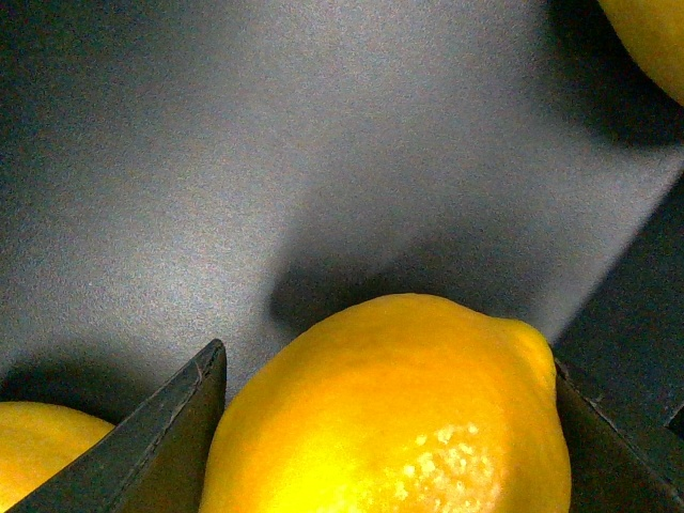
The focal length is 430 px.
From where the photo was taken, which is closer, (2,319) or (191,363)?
(191,363)

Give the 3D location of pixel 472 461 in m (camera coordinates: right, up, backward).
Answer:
(0.019, -0.029, -0.062)

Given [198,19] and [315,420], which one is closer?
[315,420]

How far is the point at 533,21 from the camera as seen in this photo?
0.10 metres

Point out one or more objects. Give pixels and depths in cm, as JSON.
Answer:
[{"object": "lemon", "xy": [394, 397], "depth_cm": 6.5}]

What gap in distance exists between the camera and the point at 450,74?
98 mm

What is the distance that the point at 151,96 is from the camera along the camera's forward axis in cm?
10.5

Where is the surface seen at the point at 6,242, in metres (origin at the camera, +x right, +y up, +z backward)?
(-0.092, 0.005, -0.115)

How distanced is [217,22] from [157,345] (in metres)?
0.09

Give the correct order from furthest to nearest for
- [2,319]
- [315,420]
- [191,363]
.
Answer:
[2,319], [191,363], [315,420]

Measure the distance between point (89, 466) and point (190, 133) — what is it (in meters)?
0.08

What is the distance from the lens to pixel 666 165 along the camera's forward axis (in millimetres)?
101

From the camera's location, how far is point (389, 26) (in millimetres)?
97

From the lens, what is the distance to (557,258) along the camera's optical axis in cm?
10.8

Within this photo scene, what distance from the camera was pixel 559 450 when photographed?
0.239 ft

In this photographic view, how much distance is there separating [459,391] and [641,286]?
0.240 ft

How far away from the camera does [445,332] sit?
0.07m
